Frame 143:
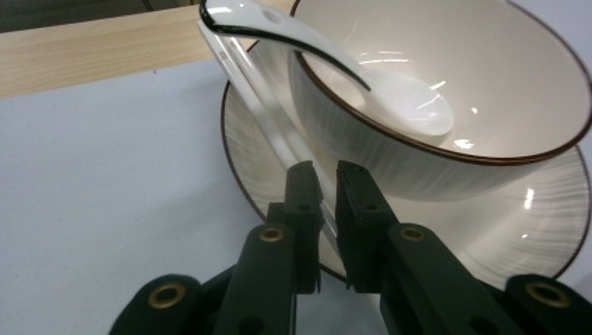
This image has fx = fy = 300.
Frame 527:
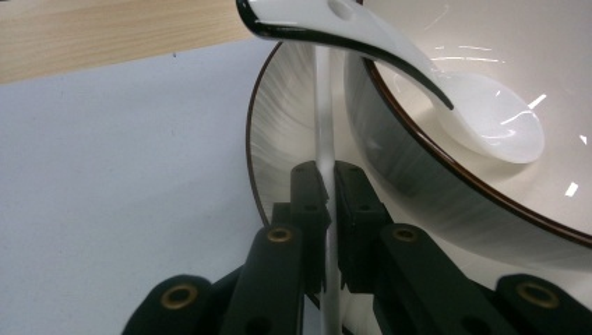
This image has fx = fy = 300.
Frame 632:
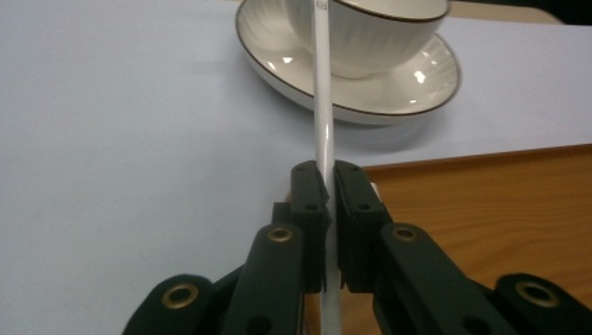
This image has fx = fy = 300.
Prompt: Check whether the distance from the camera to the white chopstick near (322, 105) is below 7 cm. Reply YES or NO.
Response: NO

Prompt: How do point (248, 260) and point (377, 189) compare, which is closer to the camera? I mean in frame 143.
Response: Point (248, 260)

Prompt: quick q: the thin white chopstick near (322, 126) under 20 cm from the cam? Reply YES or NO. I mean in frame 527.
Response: YES

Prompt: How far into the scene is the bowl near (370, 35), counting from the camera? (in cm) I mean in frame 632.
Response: 18.3 cm

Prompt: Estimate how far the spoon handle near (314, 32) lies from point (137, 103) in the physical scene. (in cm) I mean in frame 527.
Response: 12.0 cm

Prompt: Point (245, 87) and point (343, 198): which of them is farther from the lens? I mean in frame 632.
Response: Point (245, 87)

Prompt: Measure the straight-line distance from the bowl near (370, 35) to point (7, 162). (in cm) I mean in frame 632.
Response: 20.9 cm

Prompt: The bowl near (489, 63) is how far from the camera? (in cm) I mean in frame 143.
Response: 14.9 cm

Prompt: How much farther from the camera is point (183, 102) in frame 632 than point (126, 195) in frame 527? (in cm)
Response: 7.4 cm

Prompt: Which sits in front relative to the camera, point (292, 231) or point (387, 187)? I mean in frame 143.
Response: Point (292, 231)

